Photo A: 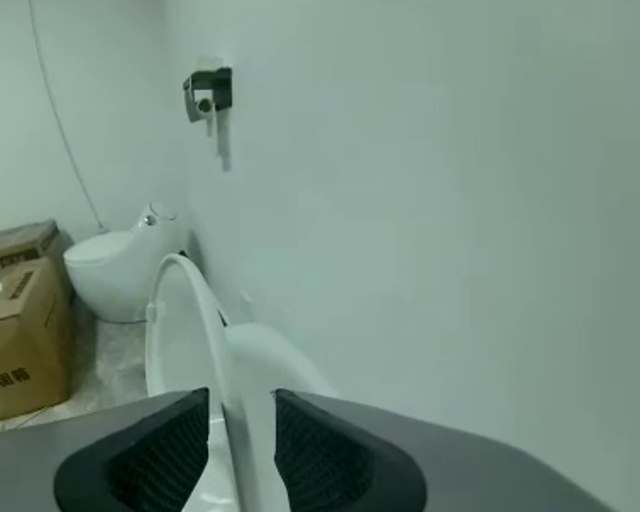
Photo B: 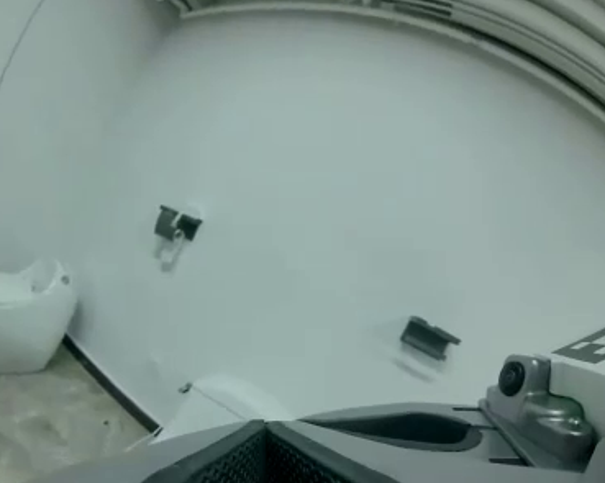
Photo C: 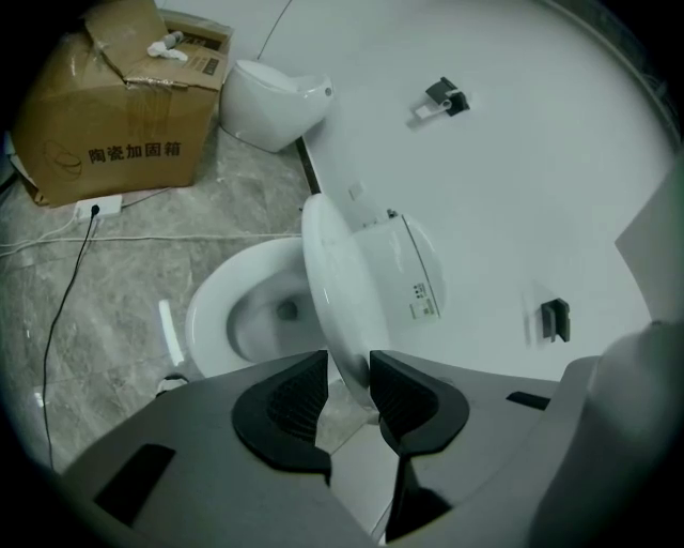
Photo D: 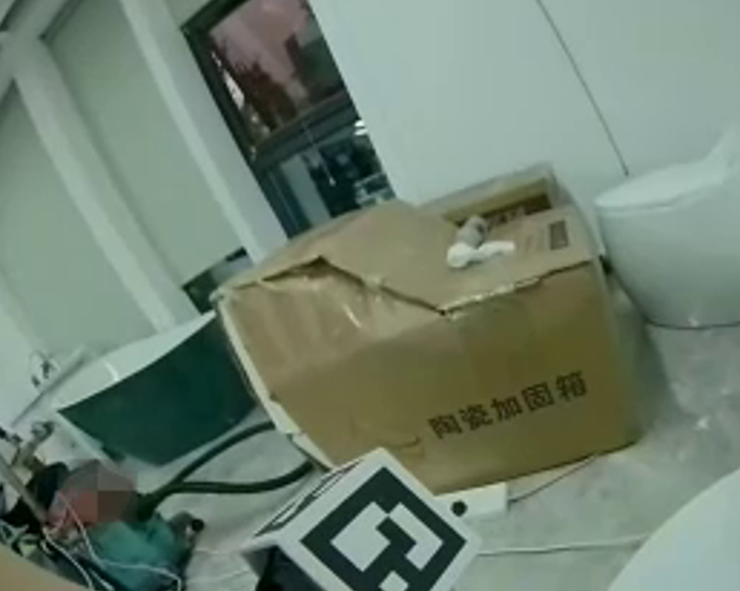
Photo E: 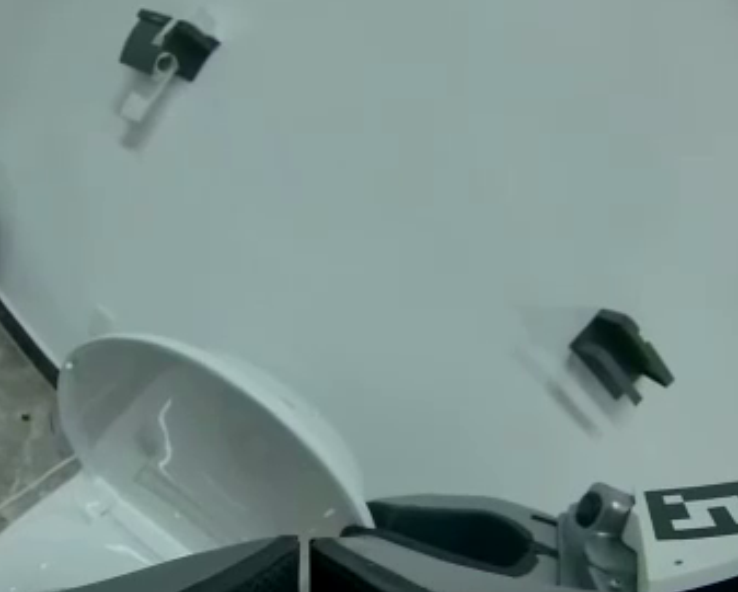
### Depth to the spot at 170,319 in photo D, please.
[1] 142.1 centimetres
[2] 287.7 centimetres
2

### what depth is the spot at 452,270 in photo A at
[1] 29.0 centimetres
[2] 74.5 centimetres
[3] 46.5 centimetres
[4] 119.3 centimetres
1

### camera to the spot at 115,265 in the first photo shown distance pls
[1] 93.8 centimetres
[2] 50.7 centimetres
1

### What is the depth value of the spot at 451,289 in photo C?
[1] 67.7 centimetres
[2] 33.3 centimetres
1

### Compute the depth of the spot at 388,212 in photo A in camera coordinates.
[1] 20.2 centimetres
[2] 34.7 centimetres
2

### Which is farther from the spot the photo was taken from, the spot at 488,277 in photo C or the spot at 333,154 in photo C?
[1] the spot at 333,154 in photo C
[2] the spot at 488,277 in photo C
1

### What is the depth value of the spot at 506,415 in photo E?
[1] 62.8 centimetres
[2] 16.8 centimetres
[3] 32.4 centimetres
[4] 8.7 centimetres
1

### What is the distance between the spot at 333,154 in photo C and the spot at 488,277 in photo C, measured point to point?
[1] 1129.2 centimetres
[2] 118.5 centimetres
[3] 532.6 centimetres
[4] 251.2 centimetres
2

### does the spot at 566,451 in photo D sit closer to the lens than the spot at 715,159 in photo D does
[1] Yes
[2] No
1

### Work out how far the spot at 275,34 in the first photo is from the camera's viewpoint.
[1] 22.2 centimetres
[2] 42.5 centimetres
2

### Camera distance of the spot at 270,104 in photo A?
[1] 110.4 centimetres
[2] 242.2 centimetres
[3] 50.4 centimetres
3

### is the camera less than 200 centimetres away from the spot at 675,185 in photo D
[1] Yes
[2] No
1

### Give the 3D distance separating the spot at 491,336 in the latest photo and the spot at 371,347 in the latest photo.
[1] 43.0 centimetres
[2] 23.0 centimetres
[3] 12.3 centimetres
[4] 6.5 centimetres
2

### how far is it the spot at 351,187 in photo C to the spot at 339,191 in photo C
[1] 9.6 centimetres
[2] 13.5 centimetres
1

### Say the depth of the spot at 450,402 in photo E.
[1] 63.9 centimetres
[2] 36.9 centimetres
1

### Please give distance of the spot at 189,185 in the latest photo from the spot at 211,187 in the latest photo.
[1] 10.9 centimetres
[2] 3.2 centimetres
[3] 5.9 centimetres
3

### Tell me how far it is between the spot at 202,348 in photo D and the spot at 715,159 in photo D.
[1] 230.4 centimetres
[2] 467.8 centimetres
1

